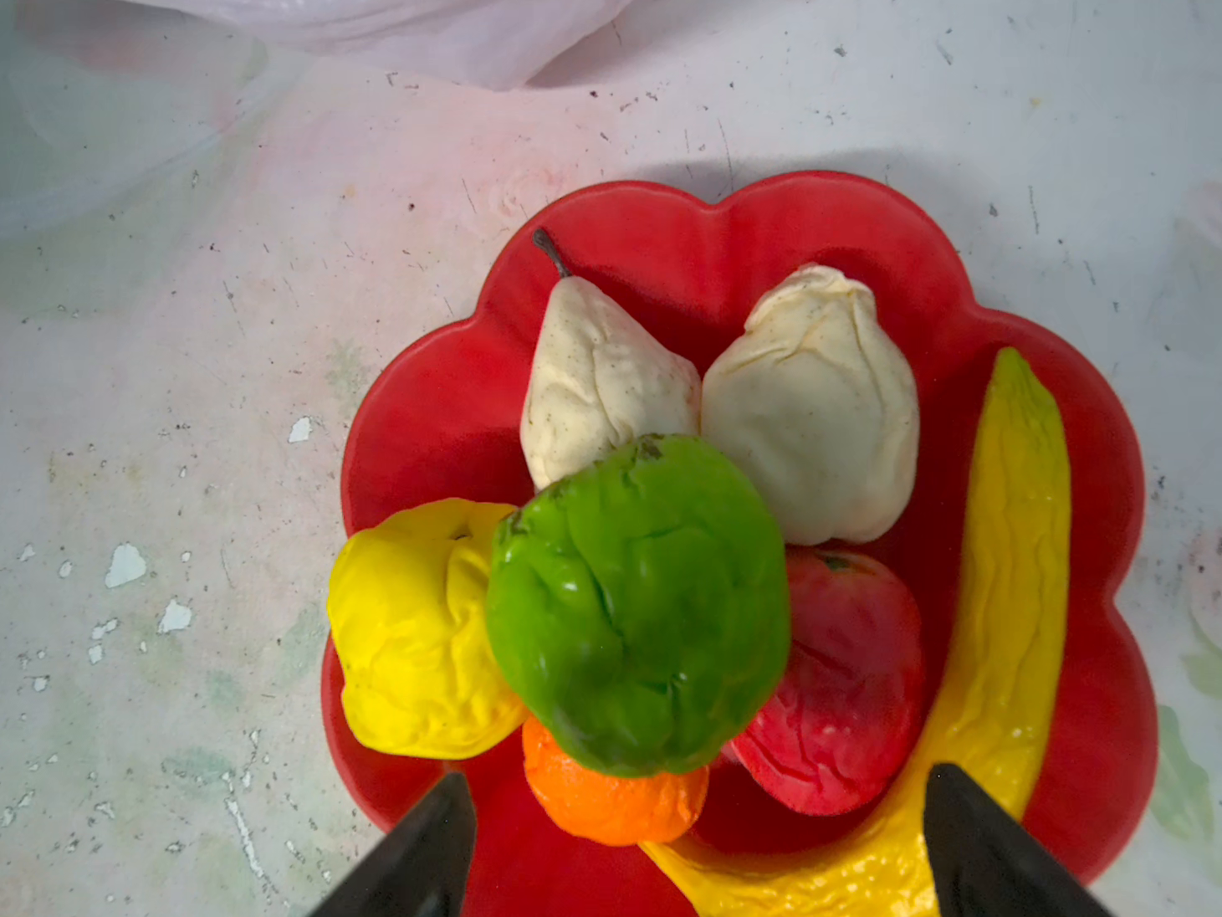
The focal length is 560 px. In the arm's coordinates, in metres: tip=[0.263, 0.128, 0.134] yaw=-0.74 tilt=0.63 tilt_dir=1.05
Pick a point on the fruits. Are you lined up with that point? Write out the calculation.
Fruits: at (641, 603)
Where the gripper would land if it went straight down: (701, 745)
Gap right in the image ≈ -0.011 m
Gap up in the image ≈ 0.027 m
Image right, in the arm's axes = (cos(yaw), sin(yaw)) = (cos(-0.74), sin(-0.74)) = (0.738, -0.674)
Image up, in the arm's axes = (-sin(yaw), cos(yaw)) = (0.674, 0.738)
Move = gap right * image right + gap up * image up = -0.011 * (0.738, -0.674) + 0.027 * (0.674, 0.738) = (0.010, 0.027) m
New position = tip + move = (0.263, 0.128) + (0.010, 0.027) = (0.273, 0.155) m
Length of the move = sqrt(0.010^2 + 0.027^2) = 0.029 m
Lined up (within 0.02 m)? 0.029 >= 0.02, so no
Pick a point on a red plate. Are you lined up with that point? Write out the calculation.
Red plate: at (432, 401)
Where the gripper would land if it went straight down: (701, 745)
Gap right in the image ≈ -0.105 m
Gap up in the image ≈ 0.087 m
Image right, in the arm's axes = (cos(yaw), sin(yaw)) = (cos(-0.74), sin(-0.74)) = (0.738, -0.674)
Image up, in the arm's axes = (-sin(yaw), cos(yaw)) = (0.674, 0.738)
Move = gap right * image right + gap up * image up = -0.105 * (0.738, -0.674) + 0.087 * (0.674, 0.738) = (-0.019, 0.135) m
New position = tip + move = (0.263, 0.128) + (-0.019, 0.135) = (0.244, 0.263) m
Length of the move = sqrt((-0.019)^2 + 0.135^2) = 0.136 m
Lined up (within 0.02 m)? 0.136 >= 0.02, so no
